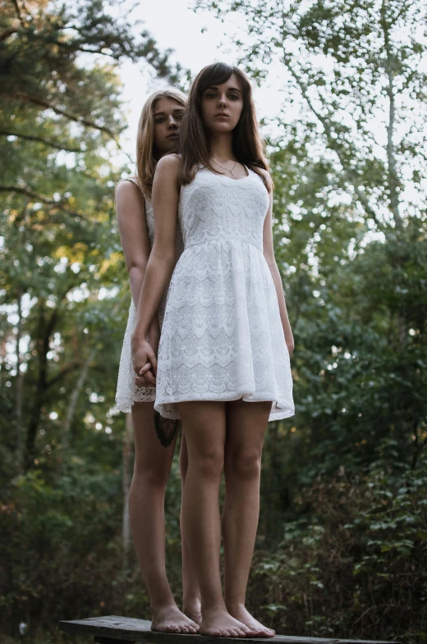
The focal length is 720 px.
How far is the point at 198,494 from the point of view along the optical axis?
83.5 inches

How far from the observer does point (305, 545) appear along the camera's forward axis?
4.57 meters

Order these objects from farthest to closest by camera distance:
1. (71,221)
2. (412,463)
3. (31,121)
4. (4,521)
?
(71,221)
(31,121)
(4,521)
(412,463)

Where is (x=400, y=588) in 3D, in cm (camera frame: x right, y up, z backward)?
(91, -129, -350)

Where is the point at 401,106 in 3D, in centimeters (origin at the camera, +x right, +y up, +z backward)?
(95, 108, -362)

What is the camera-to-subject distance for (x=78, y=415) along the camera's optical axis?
17297 millimetres

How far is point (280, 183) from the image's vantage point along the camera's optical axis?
191 inches

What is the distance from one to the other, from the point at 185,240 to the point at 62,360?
15529 millimetres

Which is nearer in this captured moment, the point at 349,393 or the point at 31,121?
the point at 349,393

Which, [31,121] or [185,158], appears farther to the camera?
[31,121]

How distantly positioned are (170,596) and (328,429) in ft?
14.8

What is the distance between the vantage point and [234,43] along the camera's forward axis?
3.62 metres

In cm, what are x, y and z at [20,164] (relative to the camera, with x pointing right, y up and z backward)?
(-292, 238, -1090)

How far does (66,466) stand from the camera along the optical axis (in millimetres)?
13359

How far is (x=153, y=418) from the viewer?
2.43 meters

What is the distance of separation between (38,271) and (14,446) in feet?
11.6

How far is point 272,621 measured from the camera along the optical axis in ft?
13.7

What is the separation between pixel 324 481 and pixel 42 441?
11.3 metres

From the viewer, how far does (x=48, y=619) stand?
20.8 feet

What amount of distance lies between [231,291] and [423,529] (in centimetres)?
195

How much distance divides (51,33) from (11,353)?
35.1 ft

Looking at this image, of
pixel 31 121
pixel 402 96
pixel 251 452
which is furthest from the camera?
pixel 31 121

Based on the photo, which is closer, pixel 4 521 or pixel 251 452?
pixel 251 452
